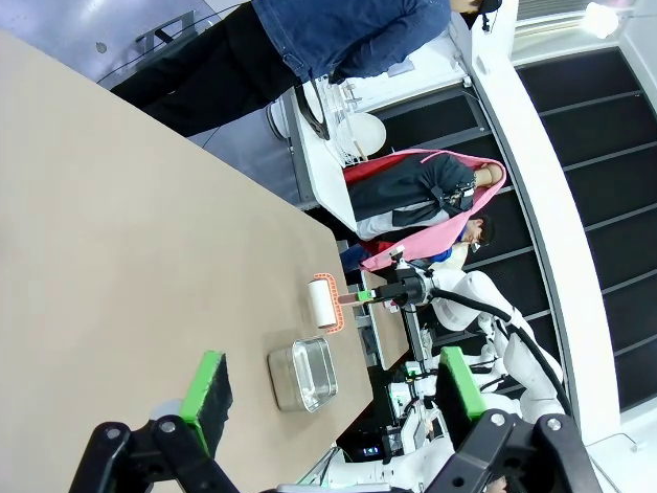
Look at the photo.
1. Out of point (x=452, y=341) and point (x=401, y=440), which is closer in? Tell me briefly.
Of point (x=452, y=341) and point (x=401, y=440), the shallower in depth is point (x=401, y=440).
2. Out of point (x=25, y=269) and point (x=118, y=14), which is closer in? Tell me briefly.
Of point (x=25, y=269) and point (x=118, y=14), the shallower in depth is point (x=25, y=269).
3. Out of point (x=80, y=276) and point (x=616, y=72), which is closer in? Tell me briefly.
Of point (x=80, y=276) and point (x=616, y=72), the shallower in depth is point (x=80, y=276).
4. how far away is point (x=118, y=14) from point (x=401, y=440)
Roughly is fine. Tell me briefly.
The real-world distance between point (x=401, y=440) and point (x=118, y=14) is approximately 2.9 metres.
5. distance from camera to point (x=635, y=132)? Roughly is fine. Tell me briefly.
Measured from the camera, point (x=635, y=132) is 3.9 metres away.
